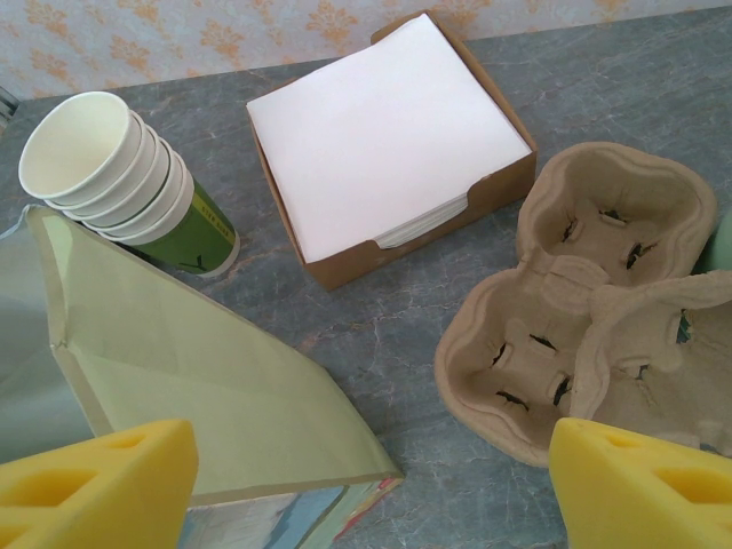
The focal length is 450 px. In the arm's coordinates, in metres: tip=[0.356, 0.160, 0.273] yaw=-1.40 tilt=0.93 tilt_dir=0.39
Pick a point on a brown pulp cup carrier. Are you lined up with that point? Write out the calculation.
Brown pulp cup carrier: pixel (613, 216)
Where the gripper would land, going straight down: (472, 472)
Gap right in the picture: about 0.120 m
Gap up in the picture: about 0.167 m
Picture right, in the arm's axes = (cos(yaw), sin(yaw)) = (cos(-1.40), sin(-1.40)) = (0.170, -0.985)
Picture up, in the arm's axes = (-sin(yaw), cos(yaw)) = (0.985, 0.170)
Move = gap right * picture right + gap up * picture up = 0.120 * (0.170, -0.985) + 0.167 * (0.985, 0.170) = (0.185, -0.090) m
New position = tip + move = (0.356, 0.160) + (0.185, -0.090) = (0.541, 0.070) m
Distance to move = sqrt(0.185^2 + (-0.090)^2) = 0.206 m
Lined up (within 0.02 m)? 0.206 >= 0.02, so no
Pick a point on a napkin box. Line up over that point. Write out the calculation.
Napkin box: pixel (507, 185)
Where the gripper would land, going straight down: (472, 472)
Gap right in the picture: about 0.051 m
Gap up in the picture: about 0.211 m
Picture right, in the arm's axes = (cos(yaw), sin(yaw)) = (cos(-1.40), sin(-1.40)) = (0.170, -0.985)
Picture up, in the arm's axes = (-sin(yaw), cos(yaw)) = (0.985, 0.170)
Move = gap right * picture right + gap up * picture up = 0.051 * (0.170, -0.985) + 0.211 * (0.985, 0.170) = (0.217, -0.014) m
New position = tip + move = (0.356, 0.160) + (0.217, -0.014) = (0.573, 0.146) m
Distance to move = sqrt(0.217^2 + (-0.014)^2) = 0.217 m
Lined up to begin with (within 0.02 m)? 0.217 >= 0.02, so no
